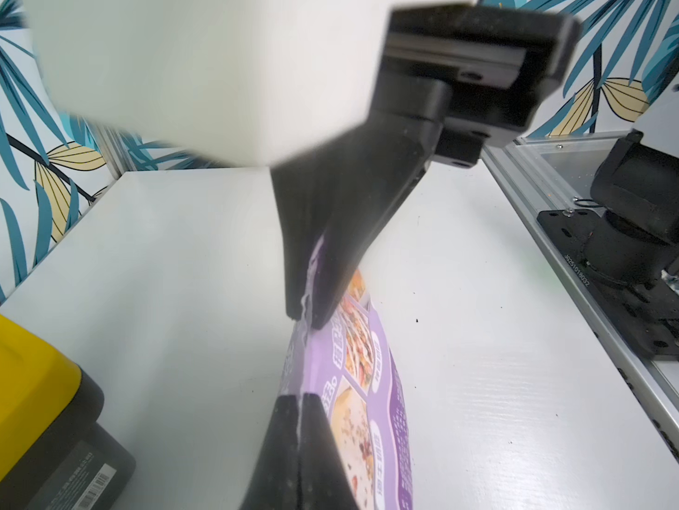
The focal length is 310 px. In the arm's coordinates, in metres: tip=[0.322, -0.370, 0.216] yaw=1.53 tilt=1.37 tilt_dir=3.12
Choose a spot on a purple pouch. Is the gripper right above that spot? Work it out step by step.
Purple pouch: pixel (336, 460)
Where the gripper would land: (297, 406)
Gap right in the image: about 0.011 m
Gap up in the image: about -0.019 m
Image right, in the arm's axes = (cos(yaw), sin(yaw)) = (cos(1.53), sin(1.53)) = (0.041, 0.999)
Image up, in the arm's axes = (-sin(yaw), cos(yaw)) = (-0.999, 0.041)
Move = gap right * image right + gap up * image up = 0.011 * (0.041, 0.999) + (-0.019) * (-0.999, 0.041) = (0.019, 0.010) m
Goal = tip + move = (0.322, -0.370) + (0.019, 0.010) = (0.341, -0.360) m
Distance to move = sqrt(0.019^2 + 0.010^2) = 0.021 m
Lined up (within 0.02 m)? 0.021 >= 0.02, so no
